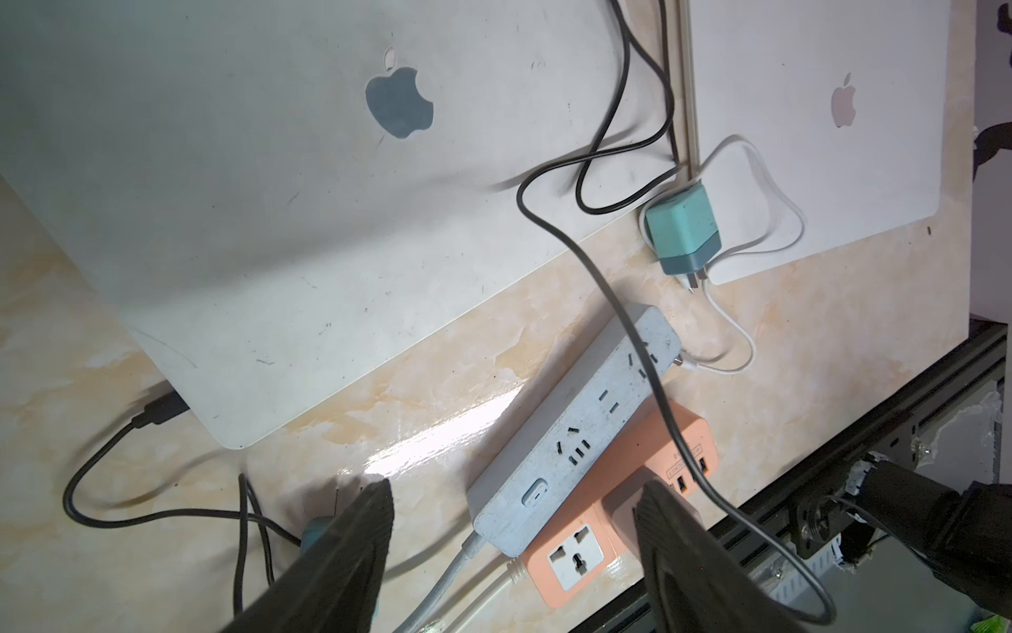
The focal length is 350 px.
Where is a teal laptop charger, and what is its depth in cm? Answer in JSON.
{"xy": [683, 233], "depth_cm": 22.7}
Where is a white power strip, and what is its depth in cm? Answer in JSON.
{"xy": [535, 471], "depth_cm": 21.8}
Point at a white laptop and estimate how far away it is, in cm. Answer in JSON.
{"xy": [788, 62], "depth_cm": 26.4}
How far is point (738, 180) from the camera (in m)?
0.260
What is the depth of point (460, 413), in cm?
22.5
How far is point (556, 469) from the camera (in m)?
0.223
